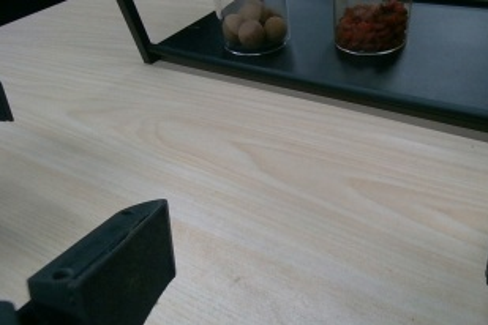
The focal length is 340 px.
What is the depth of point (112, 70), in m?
0.33
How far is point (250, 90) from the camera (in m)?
0.28
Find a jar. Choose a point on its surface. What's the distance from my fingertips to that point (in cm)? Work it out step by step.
Where the fingertips would meet: at (323, 209), depth ≈ 11.2 cm
Jar: at (370, 19), depth ≈ 27.1 cm
Ahead = object depth - fingertip depth = 27.1 - 11.2 = 15.9 cm
Right of the fingertips ≈ 5.0 cm
Down from the fingertips ≈ -14.1 cm
Total distance = √(ahead² + right² + down²) = √(15.9² + 5.0² + (-14.1)²) = 21.8 cm
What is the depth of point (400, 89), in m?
0.25
